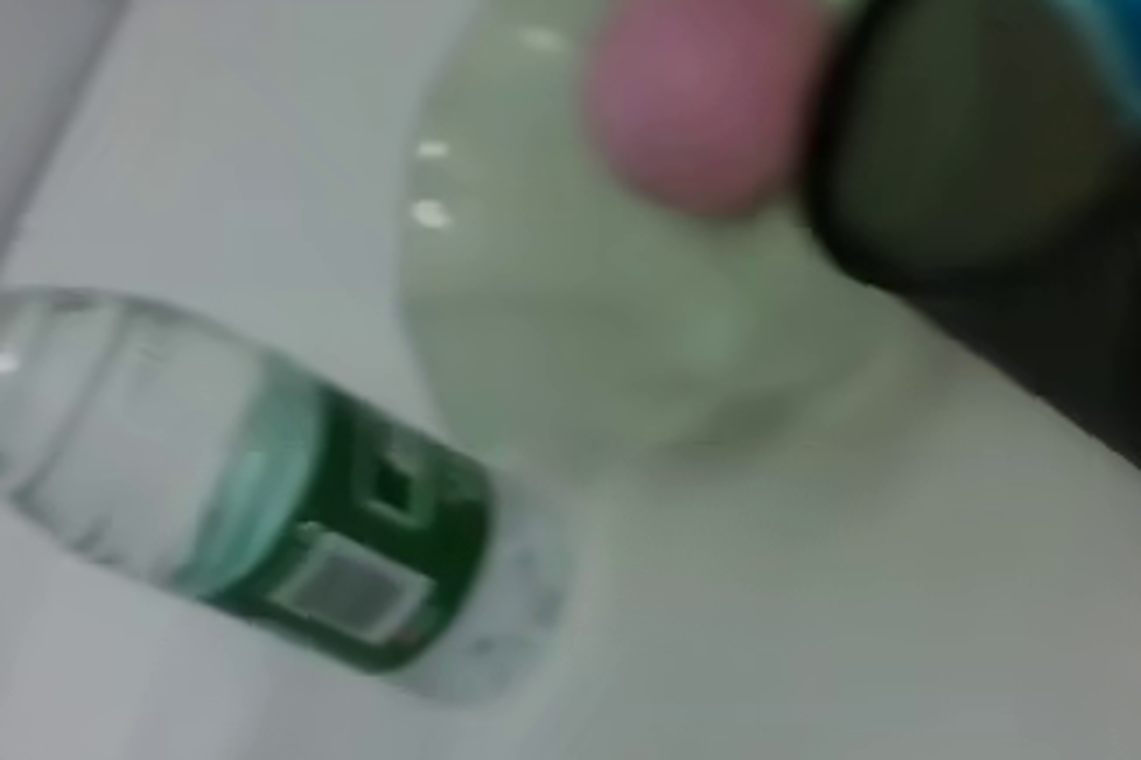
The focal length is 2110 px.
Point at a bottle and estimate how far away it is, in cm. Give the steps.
Position in the image: (173, 450)
Edge pixels: (141, 578), (247, 346)
Size in pixels = √((247 − 141)² + (578 − 346)²) = 255 px
Physical size ≈ 5.7 cm
Distance = focal length × physical size ÷ size in pixels = 2110 × 5.7 ÷ 255 = 47.2 cm
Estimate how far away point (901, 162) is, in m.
0.364
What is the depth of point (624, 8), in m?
0.504
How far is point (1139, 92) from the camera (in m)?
0.346
